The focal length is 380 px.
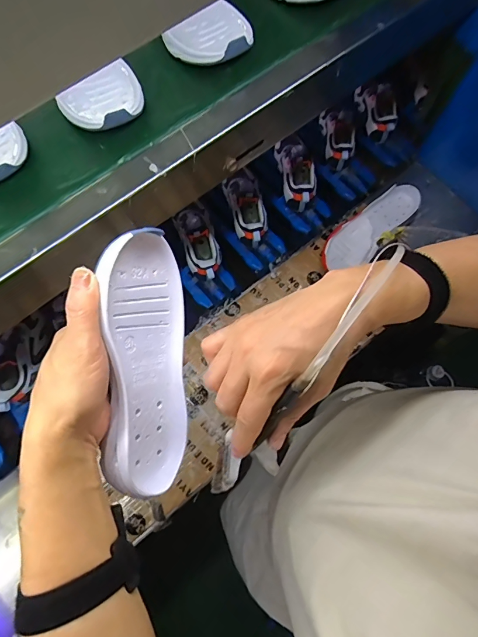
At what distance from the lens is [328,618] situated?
248 mm

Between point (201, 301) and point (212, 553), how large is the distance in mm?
495

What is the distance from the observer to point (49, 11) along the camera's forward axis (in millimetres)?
416

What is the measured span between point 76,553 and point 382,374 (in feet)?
3.369

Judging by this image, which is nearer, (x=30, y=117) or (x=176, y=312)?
(x=176, y=312)

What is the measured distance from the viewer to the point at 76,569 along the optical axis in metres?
0.251

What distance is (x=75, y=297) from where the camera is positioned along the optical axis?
0.899 feet

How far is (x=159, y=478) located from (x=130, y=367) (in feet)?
0.341

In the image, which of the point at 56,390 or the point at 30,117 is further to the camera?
the point at 30,117

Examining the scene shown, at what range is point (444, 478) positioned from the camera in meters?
0.245

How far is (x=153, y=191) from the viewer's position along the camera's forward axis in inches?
30.30

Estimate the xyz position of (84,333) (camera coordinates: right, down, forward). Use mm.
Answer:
(-109, 11, 270)

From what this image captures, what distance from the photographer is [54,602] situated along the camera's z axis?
239 millimetres

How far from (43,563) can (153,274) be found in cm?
22.0

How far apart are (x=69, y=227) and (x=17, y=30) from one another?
0.788 feet

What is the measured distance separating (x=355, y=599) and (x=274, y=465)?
36.2 centimetres

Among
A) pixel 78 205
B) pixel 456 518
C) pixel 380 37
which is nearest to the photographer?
pixel 456 518

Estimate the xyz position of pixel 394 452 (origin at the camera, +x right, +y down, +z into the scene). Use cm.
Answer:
(12.1, 10.4, 29.8)

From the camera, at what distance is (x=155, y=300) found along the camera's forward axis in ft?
1.115

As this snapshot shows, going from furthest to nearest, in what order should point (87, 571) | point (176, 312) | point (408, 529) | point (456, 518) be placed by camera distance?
point (176, 312), point (87, 571), point (408, 529), point (456, 518)

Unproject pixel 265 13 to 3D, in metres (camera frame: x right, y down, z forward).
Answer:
(0.032, -0.370, 0.465)

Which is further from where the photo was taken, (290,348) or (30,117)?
(30,117)

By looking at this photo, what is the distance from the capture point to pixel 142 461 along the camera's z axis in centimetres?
33.7
